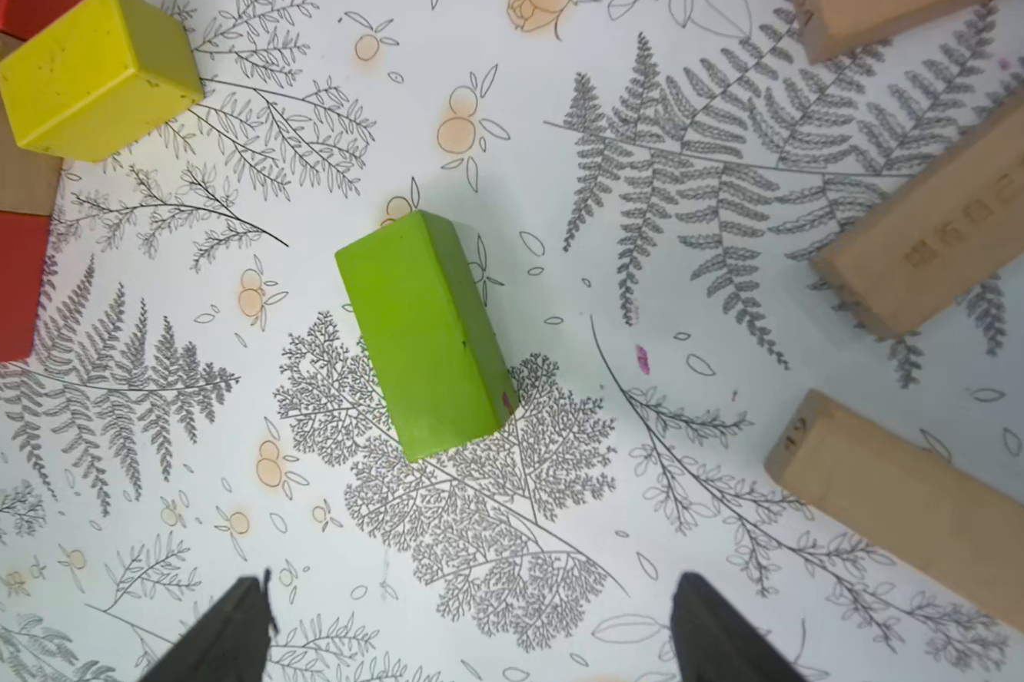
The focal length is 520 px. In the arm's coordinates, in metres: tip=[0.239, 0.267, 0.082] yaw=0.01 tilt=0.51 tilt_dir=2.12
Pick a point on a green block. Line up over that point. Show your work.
Green block: at (425, 330)
Going straight down, the gripper lands at: (529, 469)
Offset right in the image ≈ -0.025 m
Offset up in the image ≈ 0.043 m
Image right, in the arm's axes = (cos(yaw), sin(yaw)) = (cos(0.01), sin(0.01)) = (1.000, 0.010)
Image up, in the arm's axes = (-sin(yaw), cos(yaw)) = (-0.010, 1.000)
Move = offset right × image right + offset up × image up = -0.025 × (1.000, 0.010) + 0.043 × (-0.010, 1.000) = (-0.025, 0.043) m
New position = tip + move = (0.239, 0.267) + (-0.025, 0.043) = (0.214, 0.310) m
Length of the move = √((-0.025)² + 0.043²) = 0.050 m
Already lined up (within 0.02 m)? 0.050 ≥ 0.02, so no
